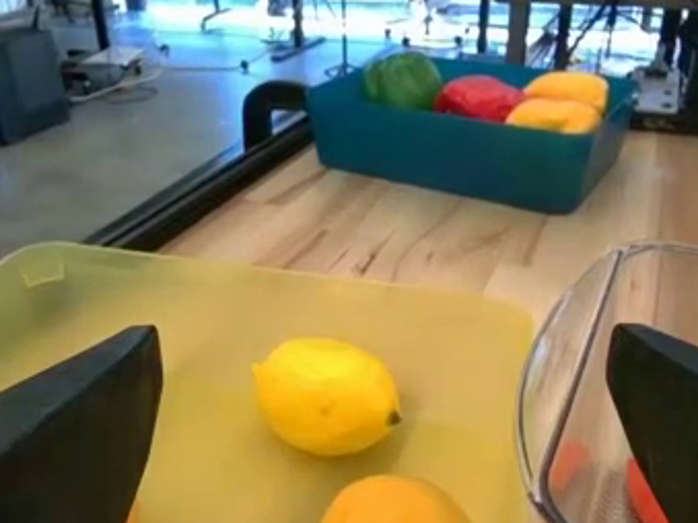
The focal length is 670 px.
Across, is the lemon bigger than 40 mm? Answer yes or no.
Yes.
Can you tell how far the lemon is from the camera? Use a full sentence.
The lemon appears at a camera distance of 273 mm.
